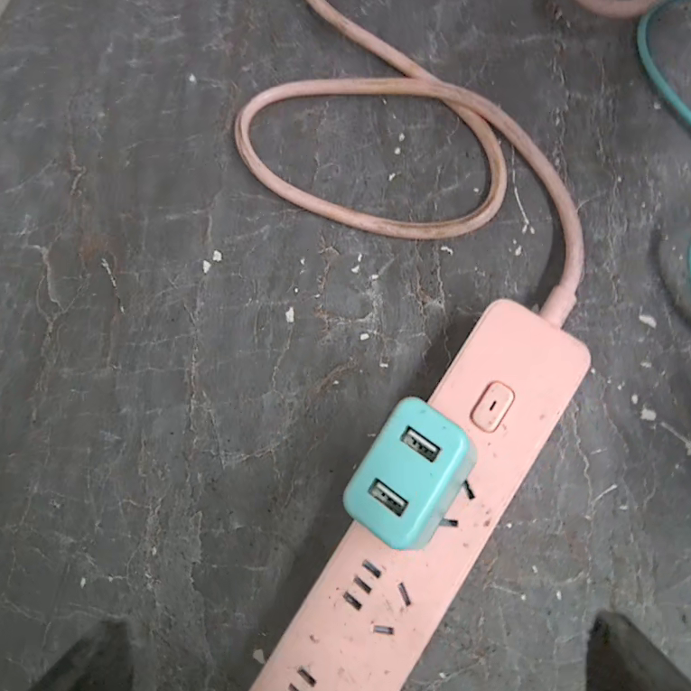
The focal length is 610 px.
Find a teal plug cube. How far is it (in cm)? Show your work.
Position in the image: (415, 469)
Edges: (375, 532), (448, 418)
Apparent span = sqrt((448 - 375)^2 + (532 - 418)^2) = 135 px
Actual span ≈ 3.9 cm
Distance = focal length * actual span / apparent span = 610 * 3.9 / 135 = 17.6 cm
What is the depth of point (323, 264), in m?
0.29
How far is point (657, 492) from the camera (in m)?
0.23
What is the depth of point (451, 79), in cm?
30.3
